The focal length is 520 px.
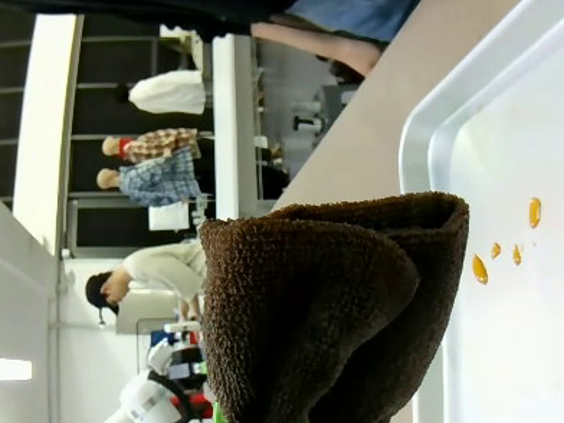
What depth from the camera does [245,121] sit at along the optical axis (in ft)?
7.175

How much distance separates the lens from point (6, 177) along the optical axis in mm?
5910

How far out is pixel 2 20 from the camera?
6.442 meters

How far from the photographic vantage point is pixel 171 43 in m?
7.465

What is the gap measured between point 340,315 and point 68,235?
684.6 cm

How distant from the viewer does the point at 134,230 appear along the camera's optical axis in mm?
6610

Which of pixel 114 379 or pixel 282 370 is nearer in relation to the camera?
pixel 282 370

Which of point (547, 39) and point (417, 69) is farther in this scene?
point (417, 69)

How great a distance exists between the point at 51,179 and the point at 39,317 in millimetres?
1856

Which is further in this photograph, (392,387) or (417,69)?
(417,69)

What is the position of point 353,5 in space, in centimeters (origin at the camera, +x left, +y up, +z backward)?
(-10.0, 28.5, -68.5)

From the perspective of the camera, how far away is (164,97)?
19.430 ft

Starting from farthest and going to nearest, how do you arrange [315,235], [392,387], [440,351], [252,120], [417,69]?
[252,120]
[417,69]
[440,351]
[392,387]
[315,235]

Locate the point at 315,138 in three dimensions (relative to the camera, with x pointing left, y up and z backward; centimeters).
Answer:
(-16.7, 35.6, -255.2)

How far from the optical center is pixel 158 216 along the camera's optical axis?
5.419 meters

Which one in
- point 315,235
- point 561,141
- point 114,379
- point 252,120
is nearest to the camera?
point 315,235

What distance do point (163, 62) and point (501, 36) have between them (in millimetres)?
7558

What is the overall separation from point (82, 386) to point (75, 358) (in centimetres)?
35.1

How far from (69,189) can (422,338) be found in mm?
6960

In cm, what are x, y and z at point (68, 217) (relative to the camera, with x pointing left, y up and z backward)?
(277.1, -4.1, -646.4)

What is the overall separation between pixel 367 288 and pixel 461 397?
37.4 centimetres

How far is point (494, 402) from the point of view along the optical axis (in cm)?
37.9

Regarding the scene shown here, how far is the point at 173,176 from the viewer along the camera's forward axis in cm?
444.9
